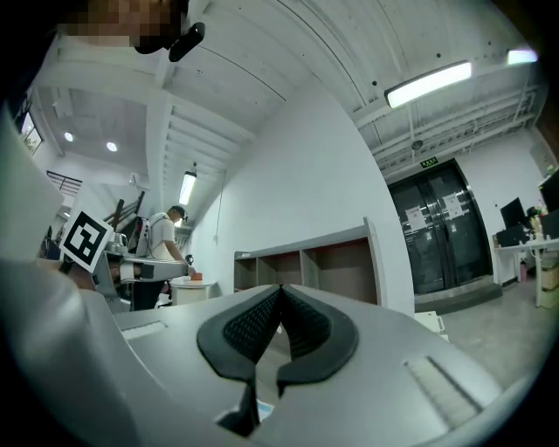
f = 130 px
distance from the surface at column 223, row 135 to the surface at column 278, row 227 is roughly 1.641 metres
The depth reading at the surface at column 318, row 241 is 0.572 metres.
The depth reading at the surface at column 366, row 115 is 1.137 metres.
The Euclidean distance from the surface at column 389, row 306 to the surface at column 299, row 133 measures 1.094 metres.
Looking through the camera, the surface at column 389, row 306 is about 0.315 metres away.
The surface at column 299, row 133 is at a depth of 0.859 metres.
